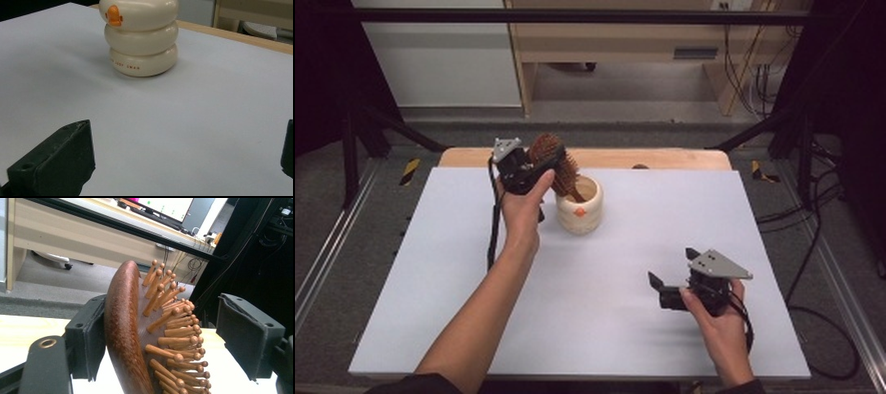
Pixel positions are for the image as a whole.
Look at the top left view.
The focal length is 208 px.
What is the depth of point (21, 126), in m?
0.227
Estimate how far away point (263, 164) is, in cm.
19.2
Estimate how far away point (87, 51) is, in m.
0.364
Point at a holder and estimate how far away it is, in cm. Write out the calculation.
Position in the image: (141, 46)
Opposite edges: (105, 38), (175, 38)
Size in pixels = 175 − 105 = 70 px
Actual size ≈ 9.4 cm
Distance = focal length × actual size / size in pixels = 208 × 9.4 / 70 = 27.9 cm
